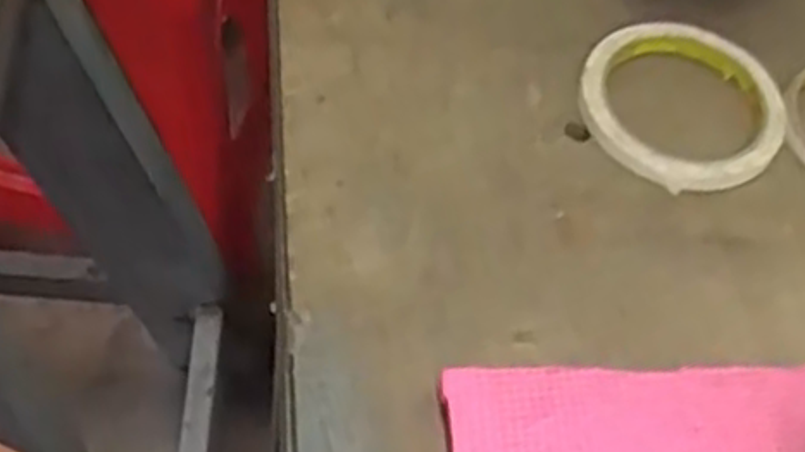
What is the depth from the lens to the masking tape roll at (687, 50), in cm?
52.2
